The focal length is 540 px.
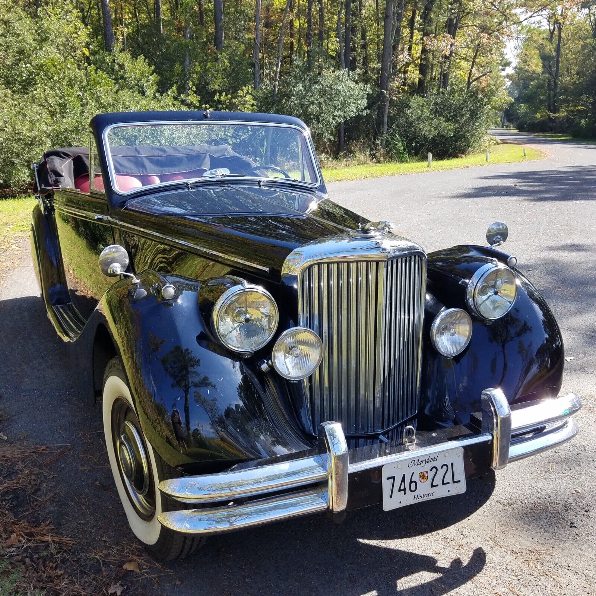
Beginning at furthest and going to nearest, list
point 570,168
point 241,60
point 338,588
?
point 241,60
point 570,168
point 338,588

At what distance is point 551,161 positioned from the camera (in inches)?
766

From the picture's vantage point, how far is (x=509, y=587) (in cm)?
213

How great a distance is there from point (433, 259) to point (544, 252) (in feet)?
16.0

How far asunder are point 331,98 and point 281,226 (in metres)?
19.4

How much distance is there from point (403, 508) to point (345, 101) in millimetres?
20182

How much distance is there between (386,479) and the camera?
1964 millimetres

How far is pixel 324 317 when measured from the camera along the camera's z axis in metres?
2.24

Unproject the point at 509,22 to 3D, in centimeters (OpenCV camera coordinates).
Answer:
(1013, -1317, 2594)

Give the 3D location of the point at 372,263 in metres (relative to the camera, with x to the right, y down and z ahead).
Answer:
(0.31, -0.14, 2.24)

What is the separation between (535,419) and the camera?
229cm

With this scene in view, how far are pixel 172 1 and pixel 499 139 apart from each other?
22395 millimetres

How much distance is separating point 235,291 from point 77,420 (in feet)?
6.34

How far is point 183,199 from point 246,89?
57.1 feet

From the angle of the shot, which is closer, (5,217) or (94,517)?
(94,517)

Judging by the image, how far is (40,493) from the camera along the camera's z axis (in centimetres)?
268

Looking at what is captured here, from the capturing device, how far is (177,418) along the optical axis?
6.46 feet

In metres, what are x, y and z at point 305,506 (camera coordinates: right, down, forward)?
(0.03, 0.71, 1.85)

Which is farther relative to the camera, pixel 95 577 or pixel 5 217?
pixel 5 217

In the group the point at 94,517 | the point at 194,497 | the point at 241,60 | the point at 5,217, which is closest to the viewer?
the point at 194,497

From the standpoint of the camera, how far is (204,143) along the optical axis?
11.9 feet

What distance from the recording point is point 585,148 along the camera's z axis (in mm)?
25906
